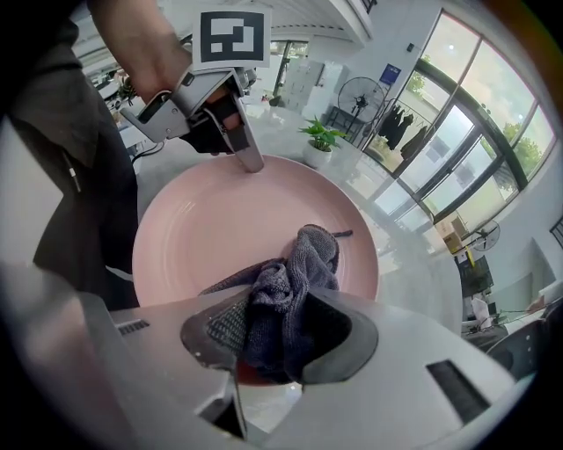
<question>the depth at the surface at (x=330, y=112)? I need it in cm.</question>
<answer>232.8 cm</answer>
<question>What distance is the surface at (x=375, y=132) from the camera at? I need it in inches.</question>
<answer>79.5 in</answer>
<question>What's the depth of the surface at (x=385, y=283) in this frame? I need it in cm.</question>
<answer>16.8 cm</answer>
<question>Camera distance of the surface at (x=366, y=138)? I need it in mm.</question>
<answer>2231 mm</answer>
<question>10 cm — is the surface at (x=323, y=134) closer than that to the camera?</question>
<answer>no</answer>
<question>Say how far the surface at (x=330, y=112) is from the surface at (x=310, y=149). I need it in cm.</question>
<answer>324.8 cm</answer>
